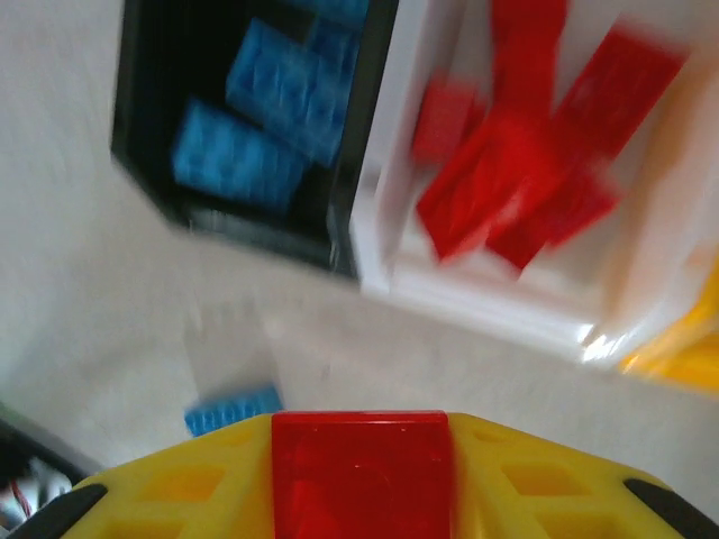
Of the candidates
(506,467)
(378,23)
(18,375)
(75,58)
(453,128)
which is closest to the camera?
(506,467)

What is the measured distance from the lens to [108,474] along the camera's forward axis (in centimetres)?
6.6

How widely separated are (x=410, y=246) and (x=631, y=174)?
0.353ft

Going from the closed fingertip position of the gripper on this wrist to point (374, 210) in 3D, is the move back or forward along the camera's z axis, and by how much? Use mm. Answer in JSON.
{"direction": "forward", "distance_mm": 77}

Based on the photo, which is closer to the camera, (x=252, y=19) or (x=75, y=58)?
(x=252, y=19)

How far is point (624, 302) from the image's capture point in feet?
0.571

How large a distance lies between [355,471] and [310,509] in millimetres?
12

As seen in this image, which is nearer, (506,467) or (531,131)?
(506,467)

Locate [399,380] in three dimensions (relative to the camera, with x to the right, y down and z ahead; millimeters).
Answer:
(27, 65, 262)

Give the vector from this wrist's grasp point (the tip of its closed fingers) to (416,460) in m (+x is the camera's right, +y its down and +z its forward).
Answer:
(0.009, -0.002, -0.016)

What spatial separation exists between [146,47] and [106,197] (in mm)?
146

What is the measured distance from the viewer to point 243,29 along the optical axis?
24.9 cm

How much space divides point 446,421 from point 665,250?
12.2 centimetres

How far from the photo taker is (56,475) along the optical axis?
0.364 meters

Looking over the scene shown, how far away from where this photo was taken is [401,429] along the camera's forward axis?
3.01 inches

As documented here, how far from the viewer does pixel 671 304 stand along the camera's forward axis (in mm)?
147

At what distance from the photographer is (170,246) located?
0.972 ft

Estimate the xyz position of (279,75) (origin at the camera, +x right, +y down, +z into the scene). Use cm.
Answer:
(-3.5, -9.1, 20.4)

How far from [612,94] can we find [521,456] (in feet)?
0.559

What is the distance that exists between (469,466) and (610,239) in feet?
0.596

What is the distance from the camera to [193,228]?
9.71 inches

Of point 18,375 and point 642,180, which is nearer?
point 642,180

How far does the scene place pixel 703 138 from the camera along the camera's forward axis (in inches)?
5.94

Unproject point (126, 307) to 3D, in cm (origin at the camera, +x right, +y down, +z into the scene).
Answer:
(-16.5, 2.6, 31.7)

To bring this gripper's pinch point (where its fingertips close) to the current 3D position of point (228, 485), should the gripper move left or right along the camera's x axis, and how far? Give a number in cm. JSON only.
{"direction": "left", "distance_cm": 2.0}

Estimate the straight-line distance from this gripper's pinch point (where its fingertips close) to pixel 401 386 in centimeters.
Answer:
17.5

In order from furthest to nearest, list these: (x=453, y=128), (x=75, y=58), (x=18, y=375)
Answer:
(x=18, y=375), (x=75, y=58), (x=453, y=128)
